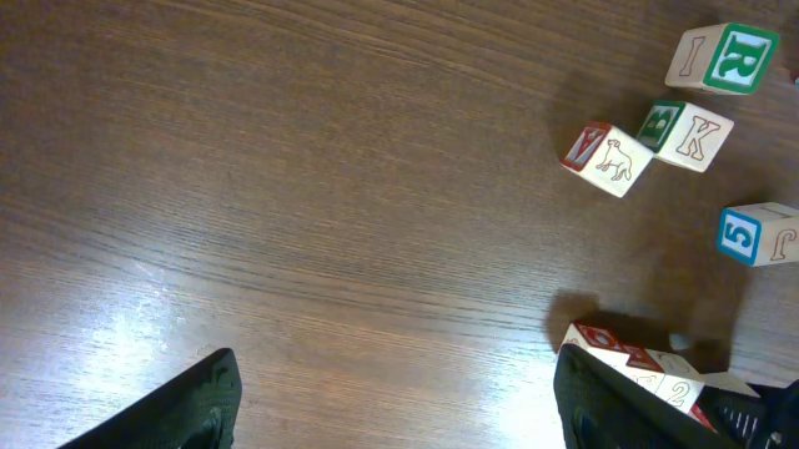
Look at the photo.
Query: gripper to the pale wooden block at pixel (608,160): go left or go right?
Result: Right
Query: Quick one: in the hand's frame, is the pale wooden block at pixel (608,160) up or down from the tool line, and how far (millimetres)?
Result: Up by 7 millimeters
